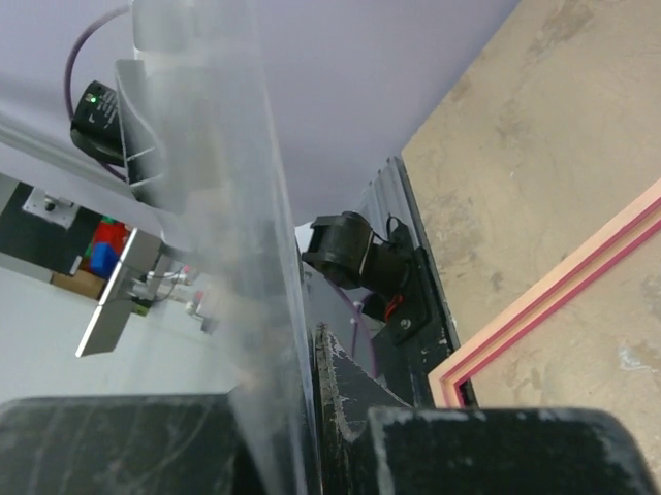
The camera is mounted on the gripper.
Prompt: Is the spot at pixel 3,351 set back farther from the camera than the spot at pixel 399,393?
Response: Yes

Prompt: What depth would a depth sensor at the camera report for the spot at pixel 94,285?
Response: 116.1 in

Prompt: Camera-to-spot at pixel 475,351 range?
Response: 17.3 in

